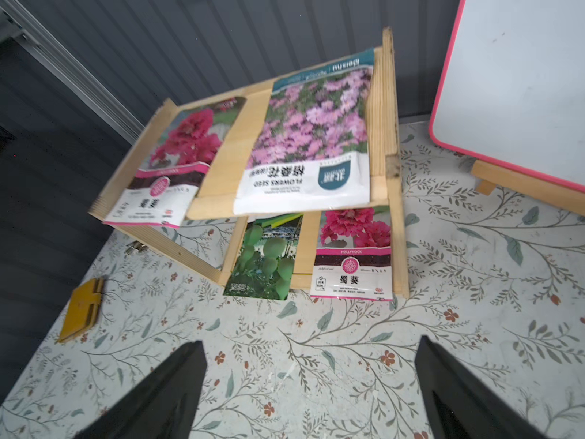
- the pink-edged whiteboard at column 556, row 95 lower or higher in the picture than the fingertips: higher
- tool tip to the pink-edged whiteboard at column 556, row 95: 35 centimetres
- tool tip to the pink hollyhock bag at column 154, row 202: 24 centimetres
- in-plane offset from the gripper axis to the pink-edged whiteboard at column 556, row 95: right 26 centimetres, up 8 centimetres
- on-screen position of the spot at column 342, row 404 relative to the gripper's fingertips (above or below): below
